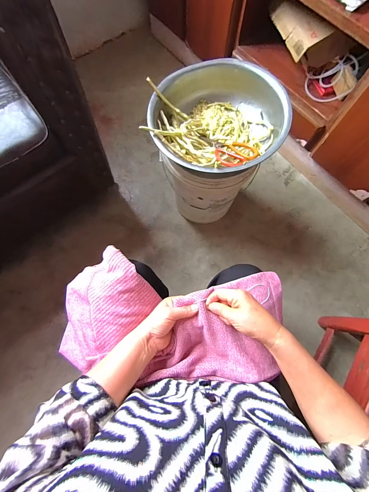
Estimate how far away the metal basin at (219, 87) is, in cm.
57.0
